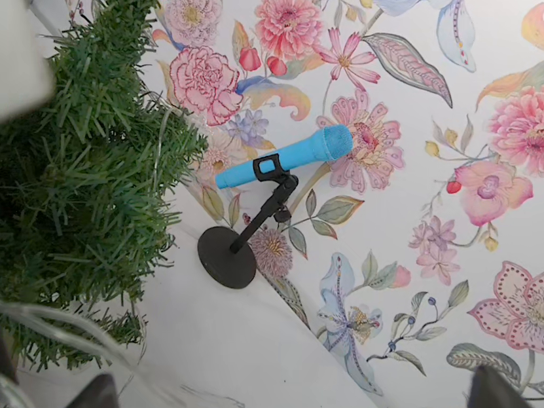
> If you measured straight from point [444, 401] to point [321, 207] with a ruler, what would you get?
Approx. 35.7 cm.
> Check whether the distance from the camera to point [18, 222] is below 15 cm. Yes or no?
No.
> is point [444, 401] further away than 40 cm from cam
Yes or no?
Yes.
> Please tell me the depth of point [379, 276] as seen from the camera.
Approx. 73.5 cm.
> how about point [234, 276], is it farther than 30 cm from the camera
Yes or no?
Yes.
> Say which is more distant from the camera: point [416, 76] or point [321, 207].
Point [321, 207].
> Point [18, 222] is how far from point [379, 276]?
Approx. 59.5 cm.
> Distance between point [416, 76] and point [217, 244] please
Approx. 40.7 cm.
